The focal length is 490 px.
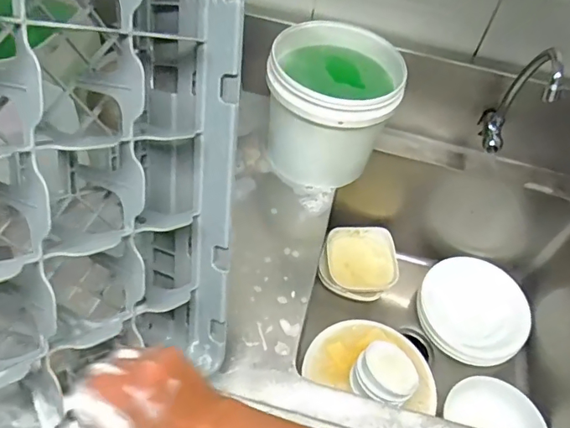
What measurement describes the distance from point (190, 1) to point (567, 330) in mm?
892

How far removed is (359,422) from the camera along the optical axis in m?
0.626

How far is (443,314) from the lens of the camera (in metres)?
1.050

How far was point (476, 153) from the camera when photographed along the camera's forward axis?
101.2 centimetres

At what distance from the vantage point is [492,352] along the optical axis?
1024 millimetres

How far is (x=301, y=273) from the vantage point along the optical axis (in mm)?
760

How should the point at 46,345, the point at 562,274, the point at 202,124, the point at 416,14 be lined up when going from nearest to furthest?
the point at 46,345 < the point at 202,124 < the point at 416,14 < the point at 562,274

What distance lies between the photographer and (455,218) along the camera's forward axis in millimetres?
1078

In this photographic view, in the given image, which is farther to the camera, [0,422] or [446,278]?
[446,278]

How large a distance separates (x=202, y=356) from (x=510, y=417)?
0.633m

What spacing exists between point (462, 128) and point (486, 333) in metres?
0.441

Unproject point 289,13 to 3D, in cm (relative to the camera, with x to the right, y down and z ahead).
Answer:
(0.9, -38.6, 93.5)

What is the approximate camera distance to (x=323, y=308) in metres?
1.102

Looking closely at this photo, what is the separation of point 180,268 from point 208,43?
0.267m

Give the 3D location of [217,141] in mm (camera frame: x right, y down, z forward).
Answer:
(-72, -77, 518)

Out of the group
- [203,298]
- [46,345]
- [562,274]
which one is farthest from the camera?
[562,274]

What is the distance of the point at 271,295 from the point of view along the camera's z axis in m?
0.730

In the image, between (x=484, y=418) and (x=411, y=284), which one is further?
(x=411, y=284)

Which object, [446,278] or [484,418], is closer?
[484,418]

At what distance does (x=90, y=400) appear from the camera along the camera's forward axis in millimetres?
451

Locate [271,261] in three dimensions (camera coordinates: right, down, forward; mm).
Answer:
(-22, 75, 767)

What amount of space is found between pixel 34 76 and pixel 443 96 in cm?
85.4

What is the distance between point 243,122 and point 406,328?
0.584 m
